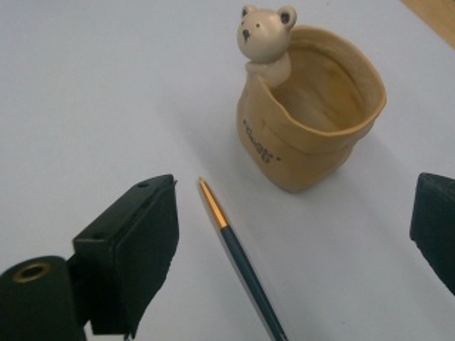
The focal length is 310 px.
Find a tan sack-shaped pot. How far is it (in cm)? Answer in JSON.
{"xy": [295, 147], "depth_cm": 16.7}
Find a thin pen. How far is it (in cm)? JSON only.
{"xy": [236, 250], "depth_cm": 19.4}
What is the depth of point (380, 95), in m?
0.169
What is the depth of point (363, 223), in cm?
21.8
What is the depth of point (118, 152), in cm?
21.8
